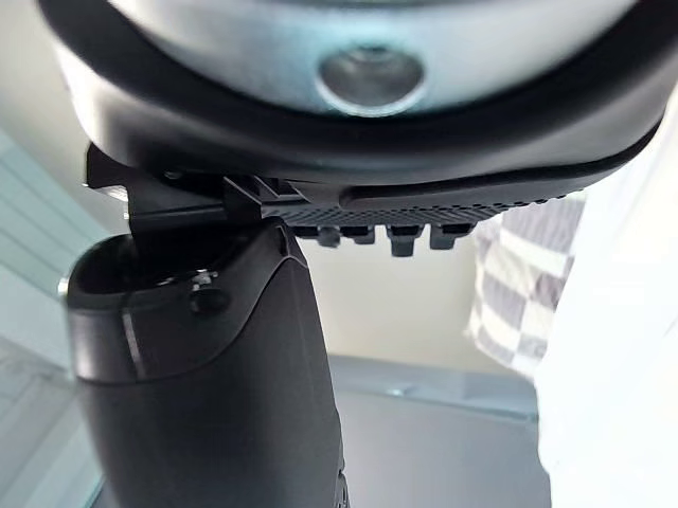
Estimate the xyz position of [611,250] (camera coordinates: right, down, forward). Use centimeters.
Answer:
(37.1, -1.2, 44.4)

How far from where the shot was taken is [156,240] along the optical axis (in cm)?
6.6

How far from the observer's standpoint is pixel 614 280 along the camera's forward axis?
1.462 ft

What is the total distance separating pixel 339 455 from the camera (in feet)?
0.330

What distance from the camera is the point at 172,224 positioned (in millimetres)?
66

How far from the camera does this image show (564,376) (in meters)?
0.631

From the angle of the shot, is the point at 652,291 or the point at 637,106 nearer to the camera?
the point at 637,106

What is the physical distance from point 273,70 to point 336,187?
0.027 m

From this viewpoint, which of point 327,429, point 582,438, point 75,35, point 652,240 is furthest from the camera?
point 582,438

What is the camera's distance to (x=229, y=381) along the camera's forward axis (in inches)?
2.23

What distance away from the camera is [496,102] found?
0.049 meters

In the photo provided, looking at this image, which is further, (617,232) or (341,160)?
(617,232)

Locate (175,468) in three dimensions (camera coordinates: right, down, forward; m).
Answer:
(-0.028, 0.035, 0.053)

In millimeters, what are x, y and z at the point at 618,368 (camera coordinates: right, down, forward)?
(381, 154, 444)

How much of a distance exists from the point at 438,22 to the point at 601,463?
0.656 m

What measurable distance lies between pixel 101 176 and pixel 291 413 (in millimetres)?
64

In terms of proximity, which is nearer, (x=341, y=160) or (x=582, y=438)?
(x=341, y=160)

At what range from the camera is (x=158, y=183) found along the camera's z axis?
65 mm

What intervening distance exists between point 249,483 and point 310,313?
39 millimetres

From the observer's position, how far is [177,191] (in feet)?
0.214

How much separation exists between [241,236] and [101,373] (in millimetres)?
32

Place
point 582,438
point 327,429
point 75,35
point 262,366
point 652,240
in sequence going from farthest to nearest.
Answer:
point 582,438, point 652,240, point 327,429, point 262,366, point 75,35

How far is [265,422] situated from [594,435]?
25.46 inches
